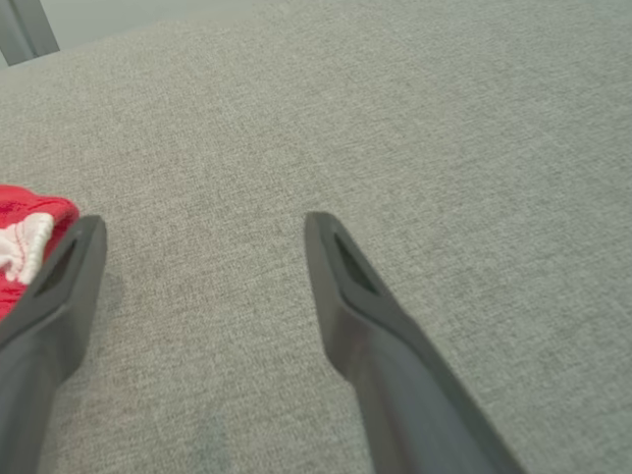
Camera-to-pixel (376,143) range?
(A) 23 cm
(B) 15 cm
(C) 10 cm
(A)
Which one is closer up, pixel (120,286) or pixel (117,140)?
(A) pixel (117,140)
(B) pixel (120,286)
(B)
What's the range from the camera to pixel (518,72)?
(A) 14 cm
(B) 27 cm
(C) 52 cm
(B)
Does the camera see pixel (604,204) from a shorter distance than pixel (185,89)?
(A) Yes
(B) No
(A)
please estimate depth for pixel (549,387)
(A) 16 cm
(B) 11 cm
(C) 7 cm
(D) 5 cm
(A)
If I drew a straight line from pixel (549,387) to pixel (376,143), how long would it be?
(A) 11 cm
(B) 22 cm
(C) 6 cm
(A)
